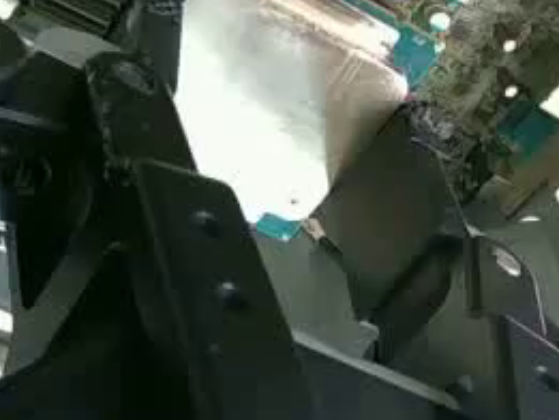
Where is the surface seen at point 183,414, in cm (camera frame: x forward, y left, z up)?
(6.9, 0.8, -1.6)

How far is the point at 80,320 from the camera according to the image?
84 millimetres

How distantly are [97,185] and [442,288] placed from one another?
0.05 metres

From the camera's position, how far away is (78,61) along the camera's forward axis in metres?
0.11

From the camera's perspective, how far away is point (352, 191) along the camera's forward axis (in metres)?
0.15

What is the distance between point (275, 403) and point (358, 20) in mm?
92

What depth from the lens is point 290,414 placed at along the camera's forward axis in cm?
7.1

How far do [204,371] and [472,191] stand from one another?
327 mm

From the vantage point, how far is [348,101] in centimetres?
15.0

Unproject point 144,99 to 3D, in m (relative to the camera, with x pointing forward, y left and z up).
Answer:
(0.106, 0.017, 0.014)

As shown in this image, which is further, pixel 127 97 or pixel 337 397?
pixel 127 97

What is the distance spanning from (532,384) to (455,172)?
0.977ft

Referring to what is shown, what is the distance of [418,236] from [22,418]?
0.08 meters

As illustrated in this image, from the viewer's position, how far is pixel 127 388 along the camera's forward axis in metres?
0.07

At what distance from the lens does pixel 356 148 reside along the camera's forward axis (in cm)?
15.4

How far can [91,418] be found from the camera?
69mm

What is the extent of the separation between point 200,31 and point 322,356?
0.07 m

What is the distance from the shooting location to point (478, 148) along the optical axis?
0.37 m

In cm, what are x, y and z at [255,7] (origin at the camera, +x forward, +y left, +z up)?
(13.9, 0.4, 3.4)
